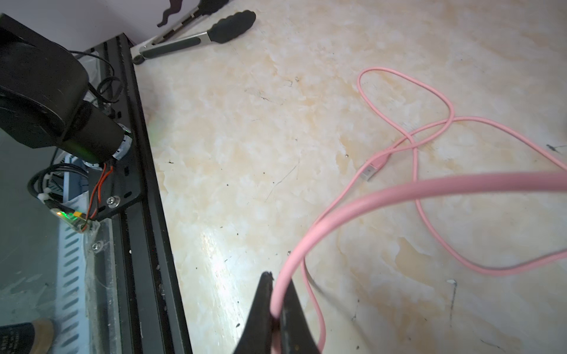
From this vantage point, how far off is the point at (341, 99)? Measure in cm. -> 27.9
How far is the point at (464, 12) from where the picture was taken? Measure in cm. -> 31.2
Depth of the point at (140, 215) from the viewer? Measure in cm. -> 25.0
